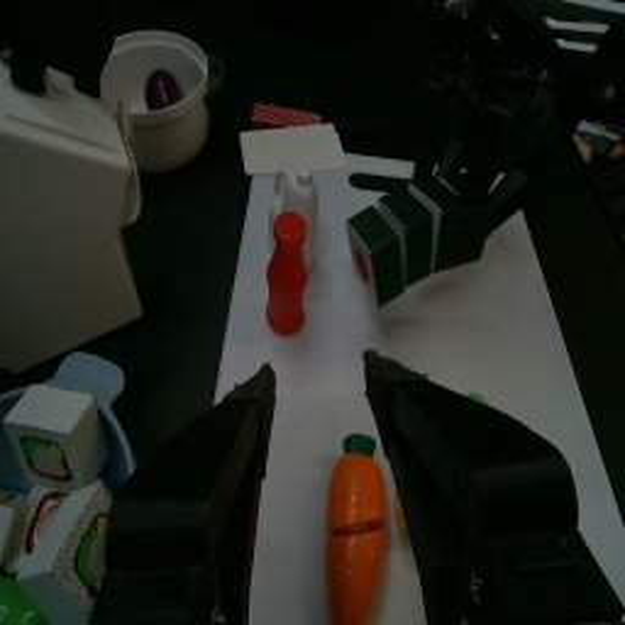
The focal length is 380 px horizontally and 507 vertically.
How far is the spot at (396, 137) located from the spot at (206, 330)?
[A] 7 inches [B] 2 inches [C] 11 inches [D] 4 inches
C
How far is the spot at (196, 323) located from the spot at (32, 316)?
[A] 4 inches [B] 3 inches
A
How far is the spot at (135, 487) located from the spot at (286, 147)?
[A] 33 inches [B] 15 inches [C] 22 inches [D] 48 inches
B
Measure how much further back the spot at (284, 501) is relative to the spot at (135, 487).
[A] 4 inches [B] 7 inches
B
